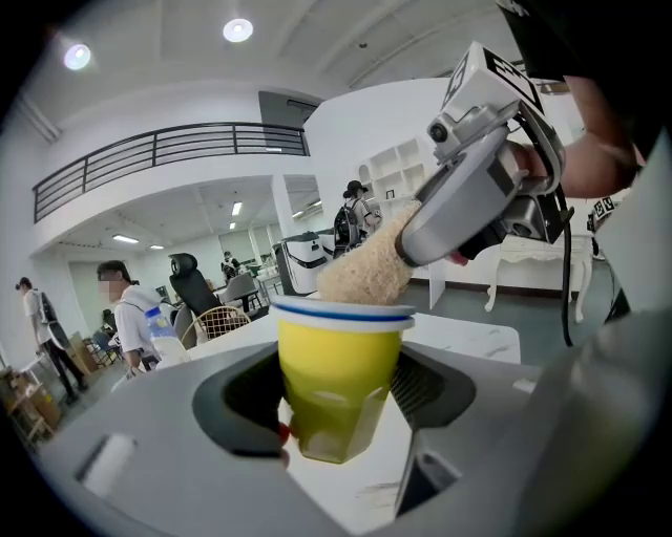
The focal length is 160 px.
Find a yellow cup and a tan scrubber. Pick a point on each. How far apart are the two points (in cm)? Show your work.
Yellow cup: pixel (337, 364), depth ≈ 6.3 cm
Tan scrubber: pixel (370, 275), depth ≈ 8.2 cm
Difference across the image ≈ 4.2 cm
Depth difference = 8.2 - 6.3 = 1.9 cm
Straight-line distance = √(difference across the image² + depth difference²) = √(4.2² + 1.9²) = 4.6 cm
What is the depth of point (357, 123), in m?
1.990
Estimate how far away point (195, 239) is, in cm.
451.2
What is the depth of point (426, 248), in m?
0.075
